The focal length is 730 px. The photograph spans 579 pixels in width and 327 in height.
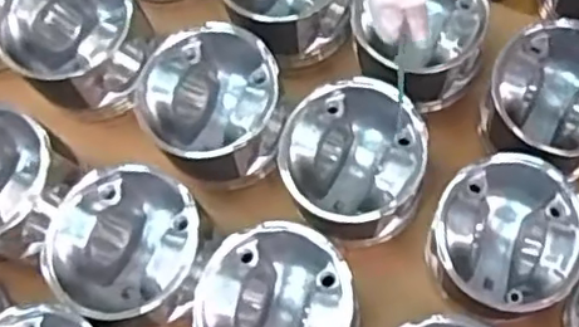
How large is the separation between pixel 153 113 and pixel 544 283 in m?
0.276

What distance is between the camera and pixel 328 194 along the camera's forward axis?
0.497 metres

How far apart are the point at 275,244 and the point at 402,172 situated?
9.3cm

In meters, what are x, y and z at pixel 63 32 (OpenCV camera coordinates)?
(-0.163, -0.096, 0.552)

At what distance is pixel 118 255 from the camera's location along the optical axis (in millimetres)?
496

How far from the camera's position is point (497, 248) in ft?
1.574

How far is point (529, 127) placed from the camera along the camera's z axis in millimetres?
512

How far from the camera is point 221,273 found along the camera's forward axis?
0.449 metres

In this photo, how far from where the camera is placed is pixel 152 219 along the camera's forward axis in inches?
20.07

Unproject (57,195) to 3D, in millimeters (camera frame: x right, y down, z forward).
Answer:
(-146, 20, 489)

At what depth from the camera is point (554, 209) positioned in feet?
1.475

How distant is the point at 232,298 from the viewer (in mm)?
447

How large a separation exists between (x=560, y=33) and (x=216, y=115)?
24.7cm

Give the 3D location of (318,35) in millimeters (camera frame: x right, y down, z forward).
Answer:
(22, -94, 536)

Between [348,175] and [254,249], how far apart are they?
0.085 metres

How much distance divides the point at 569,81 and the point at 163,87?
0.279 m

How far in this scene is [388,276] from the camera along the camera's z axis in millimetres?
509

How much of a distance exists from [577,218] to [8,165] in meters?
0.377
